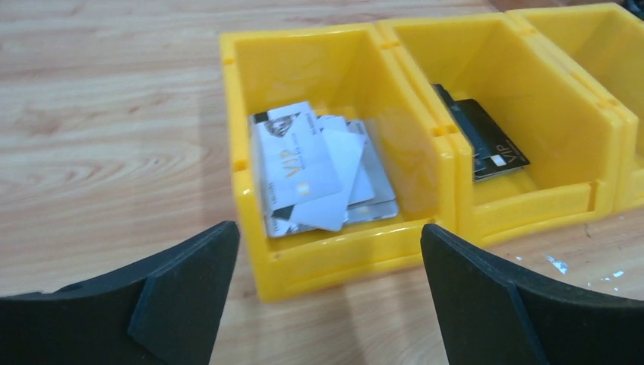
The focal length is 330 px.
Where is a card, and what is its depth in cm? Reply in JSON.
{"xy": [301, 179], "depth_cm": 23.8}
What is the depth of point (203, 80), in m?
0.324
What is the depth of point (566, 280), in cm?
22.3
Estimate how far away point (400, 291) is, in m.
0.213
